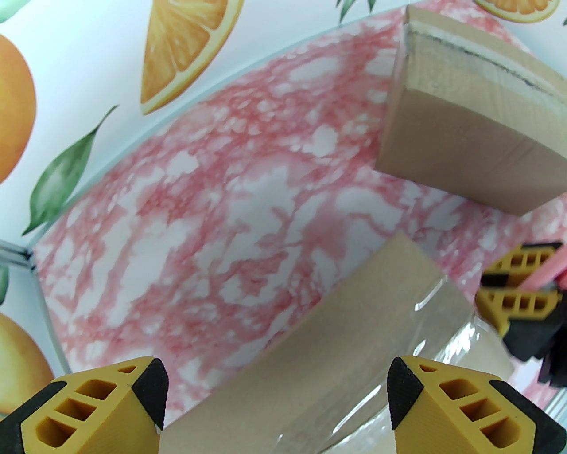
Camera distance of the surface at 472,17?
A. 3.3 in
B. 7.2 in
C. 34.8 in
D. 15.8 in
D.
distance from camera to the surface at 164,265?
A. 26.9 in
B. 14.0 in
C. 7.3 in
B.
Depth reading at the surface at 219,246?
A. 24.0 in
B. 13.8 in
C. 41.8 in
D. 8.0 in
B.
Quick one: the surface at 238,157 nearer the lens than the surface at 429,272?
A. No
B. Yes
A.
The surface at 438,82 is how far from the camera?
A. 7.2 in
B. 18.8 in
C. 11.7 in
A.
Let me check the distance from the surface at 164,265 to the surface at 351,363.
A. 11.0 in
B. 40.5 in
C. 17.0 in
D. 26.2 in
A.
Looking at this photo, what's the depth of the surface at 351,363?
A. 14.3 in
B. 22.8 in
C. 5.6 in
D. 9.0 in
C.
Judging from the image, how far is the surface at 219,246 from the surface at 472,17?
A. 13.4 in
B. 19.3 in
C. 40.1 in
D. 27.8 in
D.
